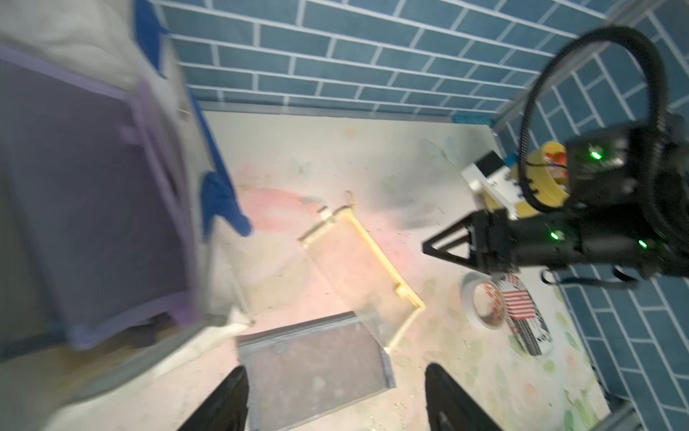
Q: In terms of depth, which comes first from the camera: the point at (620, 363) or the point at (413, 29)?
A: the point at (413, 29)
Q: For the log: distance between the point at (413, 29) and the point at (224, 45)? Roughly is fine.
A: approximately 32 centimetres
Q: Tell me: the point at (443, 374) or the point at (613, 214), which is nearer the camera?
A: the point at (443, 374)
